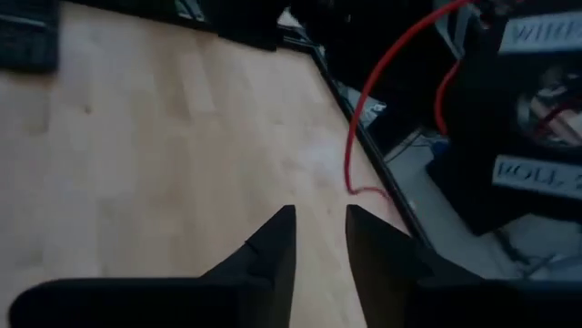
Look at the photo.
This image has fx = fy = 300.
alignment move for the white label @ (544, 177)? I'd say 6.5 centimetres right and 2.2 centimetres up.
